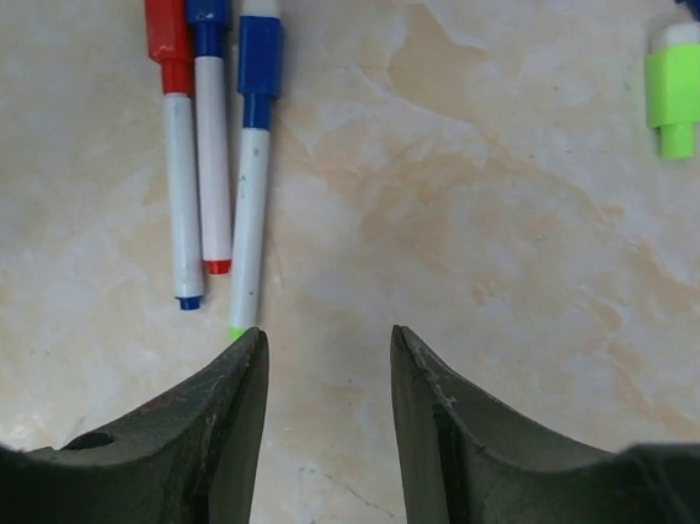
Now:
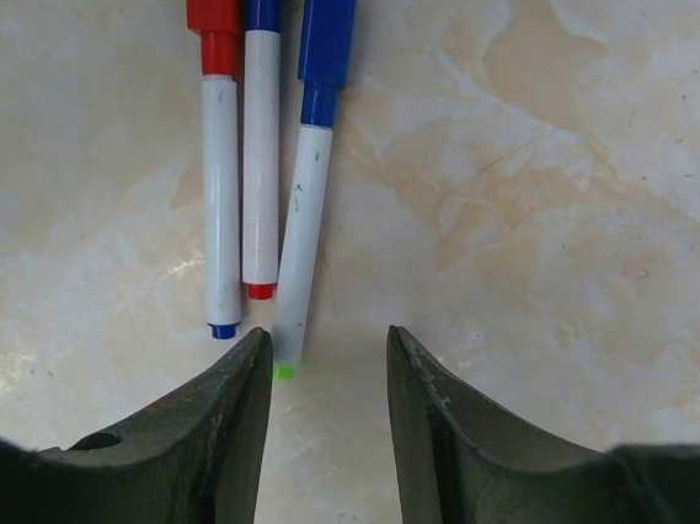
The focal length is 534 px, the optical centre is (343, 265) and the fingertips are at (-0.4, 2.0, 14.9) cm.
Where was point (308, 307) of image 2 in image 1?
[259, 279]
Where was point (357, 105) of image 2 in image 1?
[289, 112]
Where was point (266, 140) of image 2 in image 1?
[216, 144]
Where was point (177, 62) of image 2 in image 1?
[144, 87]
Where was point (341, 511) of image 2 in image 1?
[300, 464]
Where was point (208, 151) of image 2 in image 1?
[170, 156]
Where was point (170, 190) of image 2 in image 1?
[142, 190]
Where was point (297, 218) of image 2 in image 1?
[243, 204]
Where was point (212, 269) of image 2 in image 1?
[177, 252]
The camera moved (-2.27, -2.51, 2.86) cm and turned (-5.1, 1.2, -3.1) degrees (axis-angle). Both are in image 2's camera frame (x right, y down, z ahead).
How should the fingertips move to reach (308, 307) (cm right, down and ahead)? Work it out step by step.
Match in image 1: (259, 279)
Lens distortion: small
Corrected for the turn = (259, 279) rotated by (5.1, -1.2, 3.1) degrees = (248, 227)
Shift in y = 227 - 307 = -80 px
Pixels from centre = 227 - 265 = -38 px
Depth = (focal length * move down - pixels from centre * move ahead) / shift = (534 * (-2.51) - (-38) * 2.86) / (-80) = (-1340.34 - (-108.68)) / (-80) = -1231.66 / (-80) = 15.4 cm
Right of the camera = (x - centre x) * depth / focal length = (308 - 343) * 15.4 / 534 = -1.0 cm
Down from the camera = (y - centre y) * depth / focal length = (307 - 265) * 15.4 / 534 = 1.2 cm
From the fingertips = (right, down, depth) - fingertips = (-1.0, 1.2, 15.4) - (-0.4, 2.0, 14.9) = (-0.6, -0.8, 0.5) cm
Between the fingers? maybe
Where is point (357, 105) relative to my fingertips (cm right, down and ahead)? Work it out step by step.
Match in image 1: (289, 112)
Lens distortion: small
Corrected for the turn = (289, 112) rotated by (5.1, -1.2, 3.1) degrees = (286, 56)
Shift in x = 286 - 357 = -71 px
Pixels from centre = 286 - 343 = -57 px
Depth = (focal length * move right - pixels from centre * move ahead) / shift = (534 * (-2.27) - (-57) * 2.86) / (-71) = (-1212.18 - (-163.02)) / (-71) = -1049.16 / (-71) = 14.8 cm
Right of the camera = (x - centre x) * depth / focal length = (357 - 343) * 14.8 / 534 = 0.4 cm
Down from the camera = (y - centre y) * depth / focal length = (105 - 265) * 14.8 / 534 = -4.4 cm
From the fingertips = (right, down, depth) - fingertips = (0.4, -4.4, 14.8) - (-0.4, 2.0, 14.9) = (0.8, -6.4, -0.1) cm
Between the fingers? no
